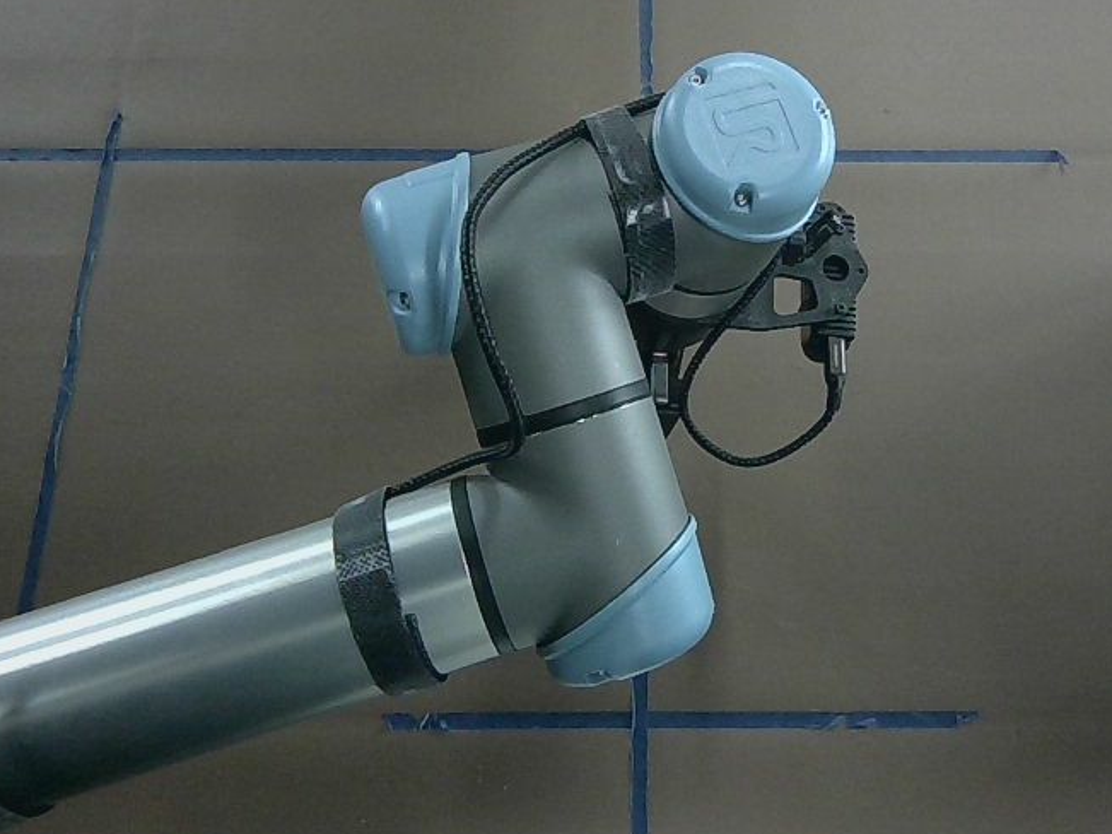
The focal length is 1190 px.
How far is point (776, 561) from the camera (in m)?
0.794
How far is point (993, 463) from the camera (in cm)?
82.1
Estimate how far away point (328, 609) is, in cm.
45.6
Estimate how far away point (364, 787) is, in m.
0.739
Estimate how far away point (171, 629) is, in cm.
45.4
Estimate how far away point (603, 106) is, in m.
0.911
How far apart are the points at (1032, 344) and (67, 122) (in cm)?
73.4
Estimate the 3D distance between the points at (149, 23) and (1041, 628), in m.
0.796
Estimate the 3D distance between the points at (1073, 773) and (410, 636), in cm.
48.7
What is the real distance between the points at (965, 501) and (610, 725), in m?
0.278
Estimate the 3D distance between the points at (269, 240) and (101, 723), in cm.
47.7
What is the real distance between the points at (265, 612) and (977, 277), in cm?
57.0
